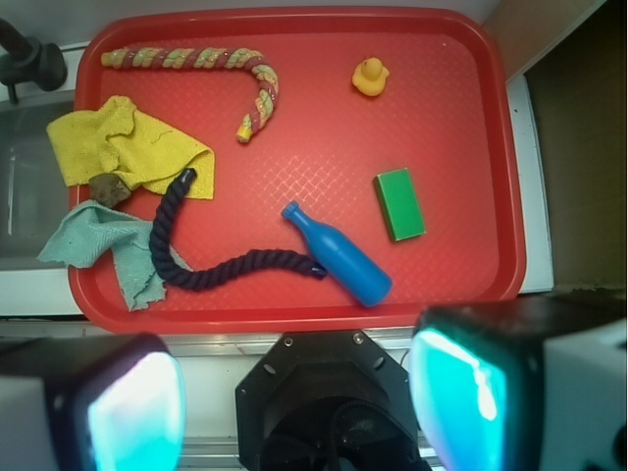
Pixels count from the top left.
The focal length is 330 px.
Give a pixel on the tray, and its distance along the optical axis in millimeters. -> (442,118), 314 mm
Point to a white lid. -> Not in view
Where in the image do you see the yellow cloth, and how far from the camera (in millimeters)? -> (119,147), 287 mm
Along the viewing direction, how far away is the green block, in millimeters? -> Around 296 mm
Between the yellow duck at (370,78) and point (249,102), how far is it, in millimeters? -> Around 117 mm
